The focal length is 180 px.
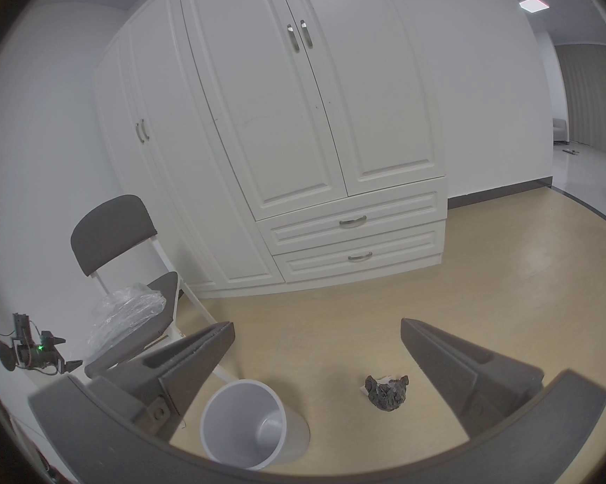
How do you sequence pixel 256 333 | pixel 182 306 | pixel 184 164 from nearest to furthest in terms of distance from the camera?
1. pixel 184 164
2. pixel 256 333
3. pixel 182 306

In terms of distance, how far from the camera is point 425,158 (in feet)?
1.735

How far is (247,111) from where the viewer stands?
0.541 m

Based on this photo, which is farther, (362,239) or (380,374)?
(362,239)

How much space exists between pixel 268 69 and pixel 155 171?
692 millimetres

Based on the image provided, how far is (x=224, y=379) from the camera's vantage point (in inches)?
19.92

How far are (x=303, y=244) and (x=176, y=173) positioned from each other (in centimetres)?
66.7

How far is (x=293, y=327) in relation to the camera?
77.8cm

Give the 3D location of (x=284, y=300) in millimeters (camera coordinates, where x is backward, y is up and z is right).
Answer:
(-947, -310, -100)

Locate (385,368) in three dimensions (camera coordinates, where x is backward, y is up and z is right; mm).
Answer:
(-491, -420, 264)

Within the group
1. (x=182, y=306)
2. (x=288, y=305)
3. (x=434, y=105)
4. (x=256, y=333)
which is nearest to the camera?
(x=434, y=105)

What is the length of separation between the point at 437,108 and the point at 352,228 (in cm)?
55.2

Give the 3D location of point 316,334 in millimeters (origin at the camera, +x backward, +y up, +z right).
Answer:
(-706, -384, 53)

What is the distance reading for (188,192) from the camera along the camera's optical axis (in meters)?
0.744

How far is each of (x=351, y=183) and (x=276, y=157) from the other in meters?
0.289

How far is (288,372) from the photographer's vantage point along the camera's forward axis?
1.963 ft

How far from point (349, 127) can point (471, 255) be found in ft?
2.800

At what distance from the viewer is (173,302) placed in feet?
1.502

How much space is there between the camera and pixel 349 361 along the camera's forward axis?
1.844 ft

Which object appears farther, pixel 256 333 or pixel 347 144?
pixel 256 333

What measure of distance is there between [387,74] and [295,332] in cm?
103.8

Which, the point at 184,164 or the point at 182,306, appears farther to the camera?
the point at 182,306

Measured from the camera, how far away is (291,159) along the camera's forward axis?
0.617m
